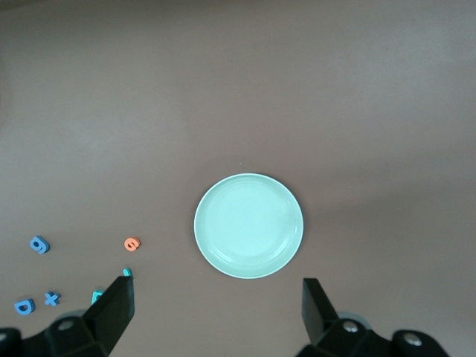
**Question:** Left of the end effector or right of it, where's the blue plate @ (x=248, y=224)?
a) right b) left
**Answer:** a

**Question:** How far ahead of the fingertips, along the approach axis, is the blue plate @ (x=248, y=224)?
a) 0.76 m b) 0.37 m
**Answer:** b

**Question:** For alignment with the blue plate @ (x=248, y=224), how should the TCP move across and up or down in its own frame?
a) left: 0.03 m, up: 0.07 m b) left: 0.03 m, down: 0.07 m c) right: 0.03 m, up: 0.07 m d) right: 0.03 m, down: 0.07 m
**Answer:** d

